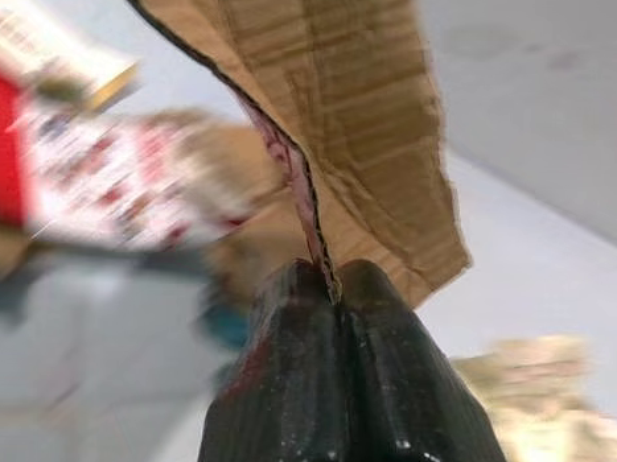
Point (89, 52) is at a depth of 38.0cm.
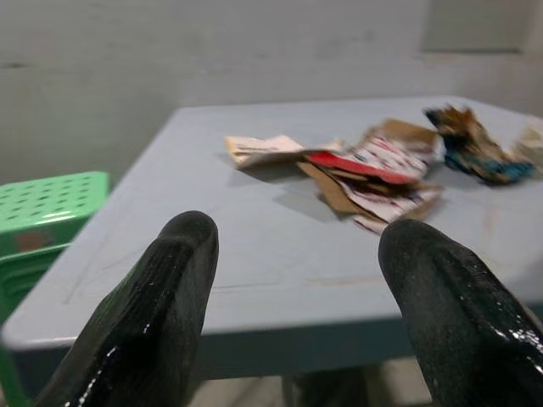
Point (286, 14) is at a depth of 84.3cm.
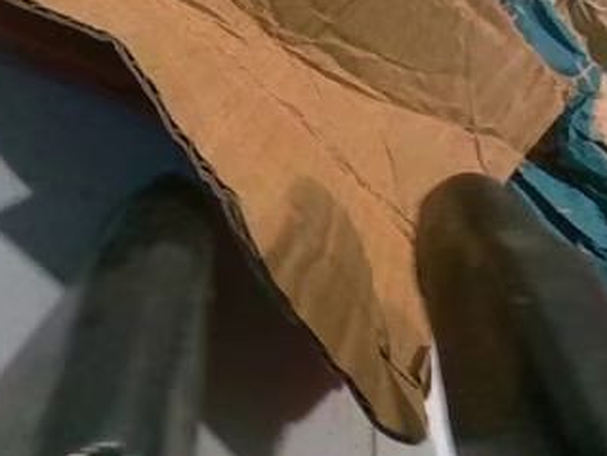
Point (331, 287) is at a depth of 9.6cm.
